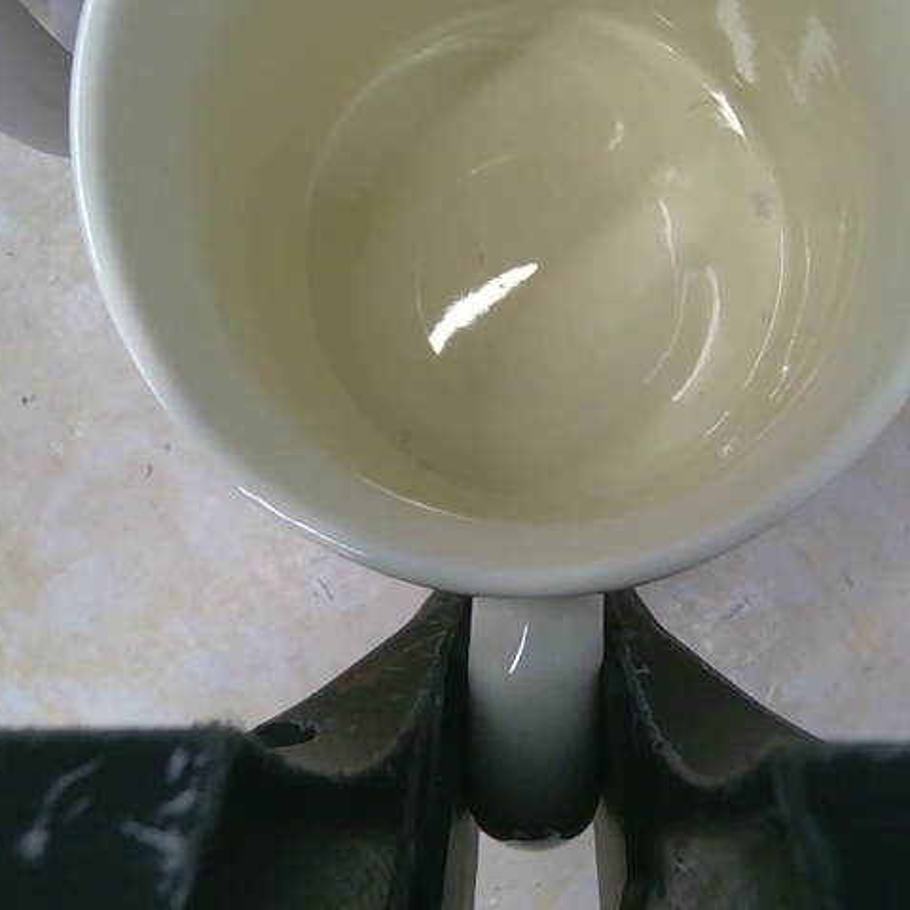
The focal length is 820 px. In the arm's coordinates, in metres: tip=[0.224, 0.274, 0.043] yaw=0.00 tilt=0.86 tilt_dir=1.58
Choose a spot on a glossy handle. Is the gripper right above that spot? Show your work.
Glossy handle: at (537, 636)
Where the gripper would land: (541, 573)
Offset right in the image ≈ 0.000 m
Offset up in the image ≈ 0.001 m
Image right, in the arm's axes = (cos(yaw), sin(yaw)) = (cos(0.00), sin(0.00)) = (1.000, 0.000)
Image up, in the arm's axes = (-sin(yaw), cos(yaw)) = (0.000, 1.000)
Move = offset right × image right + offset up × image up = 0.000 × (1.000, 0.000) + 0.001 × (0.000, 1.000) = (0.000, 0.001) m
New position = tip + move = (0.224, 0.274) + (0.000, 0.001) = (0.224, 0.275) m
Distance to move = √(0.000² + 0.001²) = 0.001 m
Lined up (within 0.02 m)? 0.001 < 0.02, so yes
